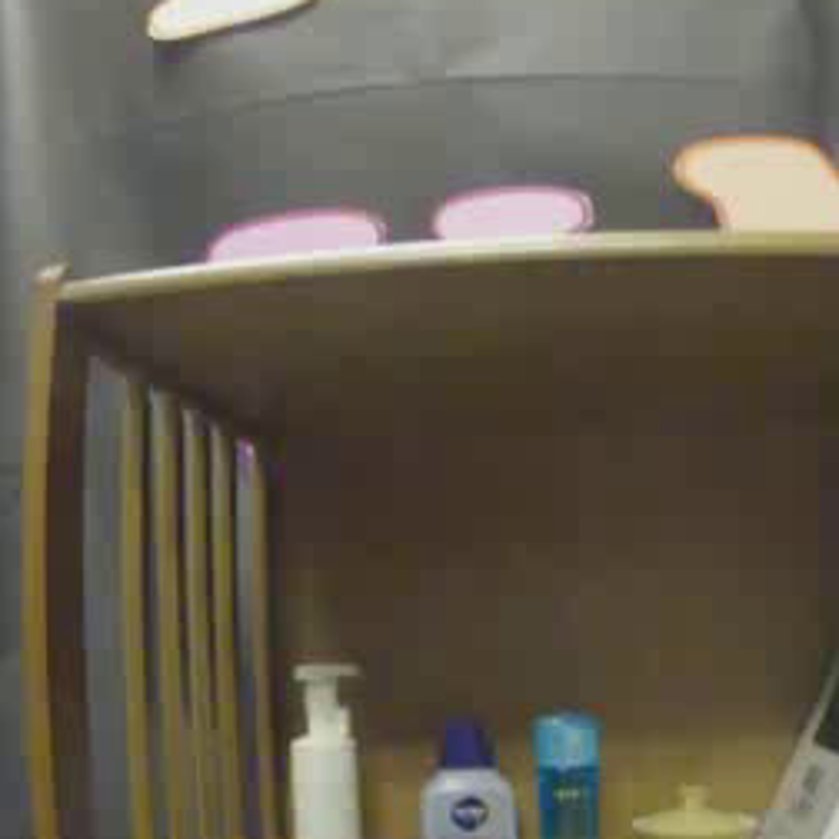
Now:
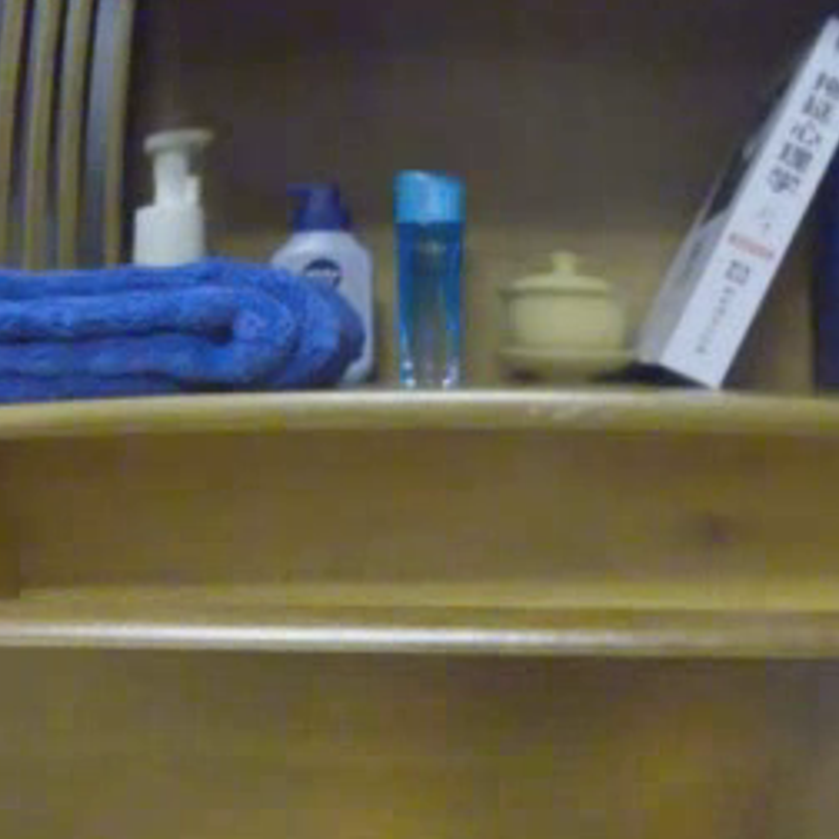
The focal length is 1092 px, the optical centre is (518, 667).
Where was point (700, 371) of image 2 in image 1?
out of view
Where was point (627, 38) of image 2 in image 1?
[739, 522]
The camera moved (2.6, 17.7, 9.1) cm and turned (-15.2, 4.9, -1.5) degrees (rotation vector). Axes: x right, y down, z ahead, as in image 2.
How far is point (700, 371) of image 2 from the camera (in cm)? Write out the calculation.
Same point in image 1: out of view, so can't triangulate
Estimated depth ≈ 53.2 cm
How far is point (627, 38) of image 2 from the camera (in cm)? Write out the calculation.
Same point in image 1: (739, 522)
Lens distortion: too large to triangulate
Estimated depth ≈ 62.5 cm
